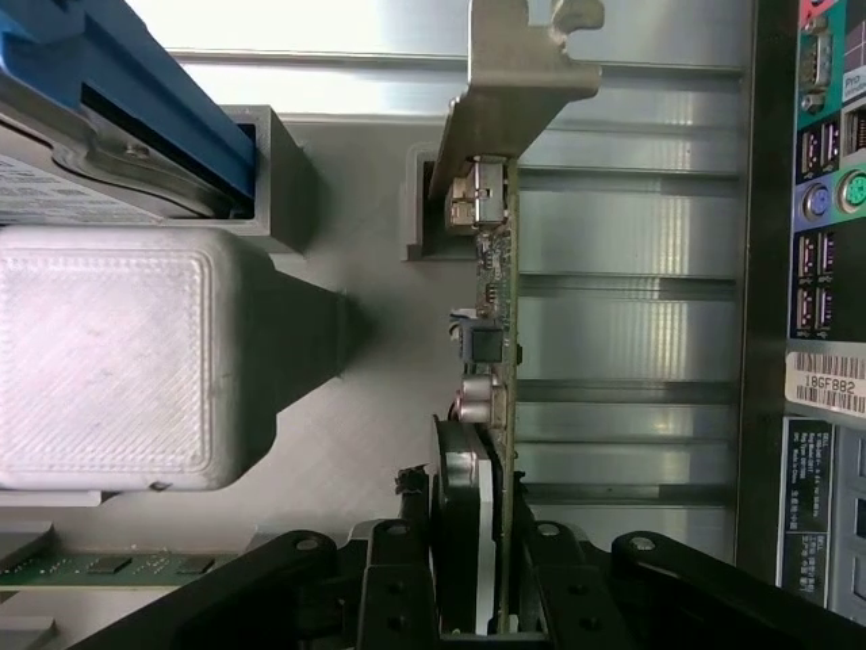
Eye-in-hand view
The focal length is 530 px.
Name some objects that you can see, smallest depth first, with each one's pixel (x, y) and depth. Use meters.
white plastic power adapter: [131, 359], 0.054 m
blue and gray device: [88, 95], 0.082 m
computer motherboard port panel: [827, 274], 0.169 m
green circuit board: [52, 569], 0.177 m

